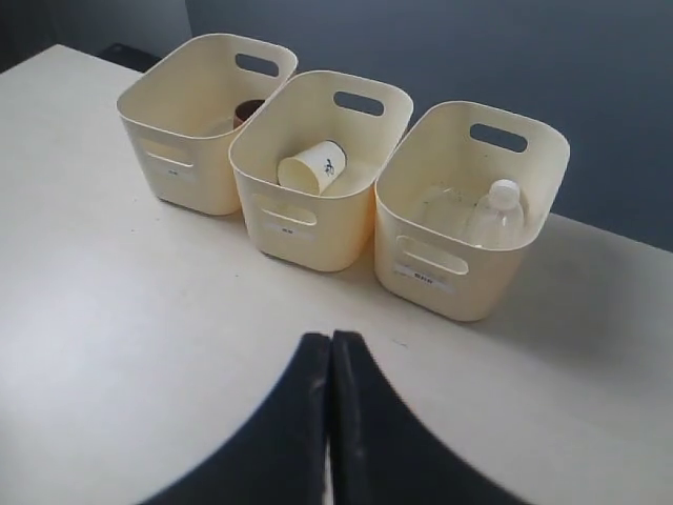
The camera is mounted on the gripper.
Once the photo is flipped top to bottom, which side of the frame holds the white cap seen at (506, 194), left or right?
Right.
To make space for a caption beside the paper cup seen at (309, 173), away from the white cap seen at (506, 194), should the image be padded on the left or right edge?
Left.
